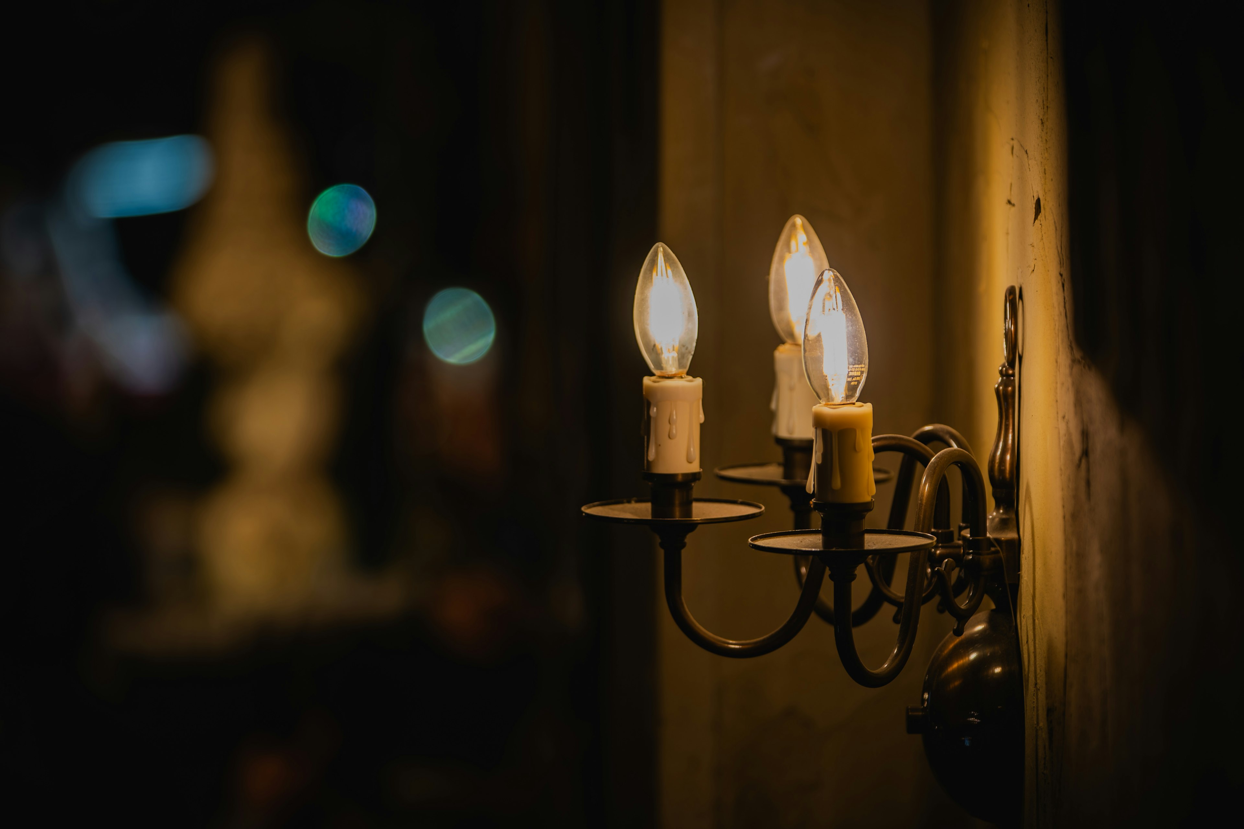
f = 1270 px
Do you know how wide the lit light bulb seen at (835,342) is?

35 millimeters

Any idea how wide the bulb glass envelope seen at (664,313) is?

36 millimeters

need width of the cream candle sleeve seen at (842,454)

31 millimeters

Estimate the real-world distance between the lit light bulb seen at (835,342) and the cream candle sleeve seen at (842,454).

63 millimeters

